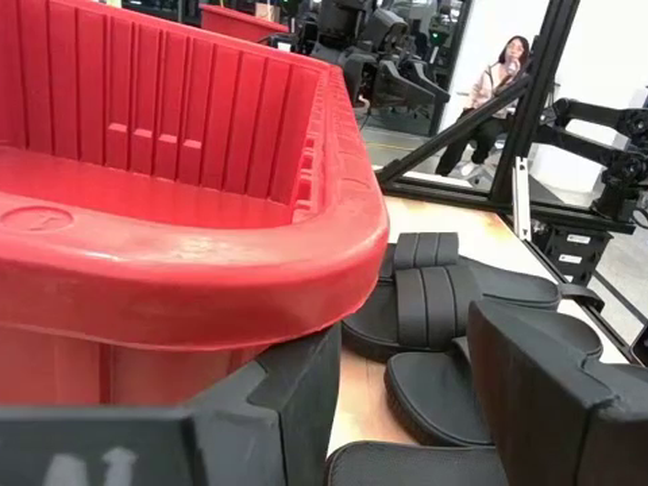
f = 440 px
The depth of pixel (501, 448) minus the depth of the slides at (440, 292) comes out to -29.6 centimeters.
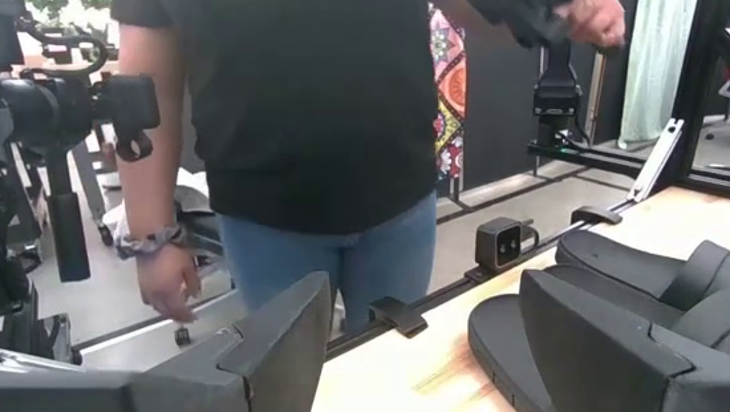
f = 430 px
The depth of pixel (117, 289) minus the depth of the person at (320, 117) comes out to 167.0 centimeters.
